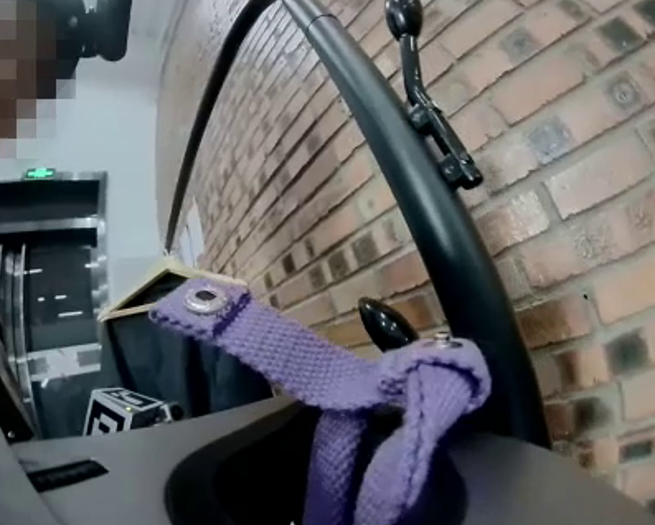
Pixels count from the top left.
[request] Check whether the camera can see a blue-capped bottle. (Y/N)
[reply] N
[request] Does this frame include the black curved coat rack pole? (Y/N)
[reply] Y
[request] Which sits further from the lens, the surface at x=429, y=212 or the surface at x=550, y=352?
[reply] The surface at x=550, y=352
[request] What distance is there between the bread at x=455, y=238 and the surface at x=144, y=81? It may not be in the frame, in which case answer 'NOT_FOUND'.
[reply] NOT_FOUND
[request] If I'm looking through this camera, how far away is the round knob at x=386, y=324? It may not be in the frame, in which case answer 'NOT_FOUND'.
[reply] 12.4 centimeters
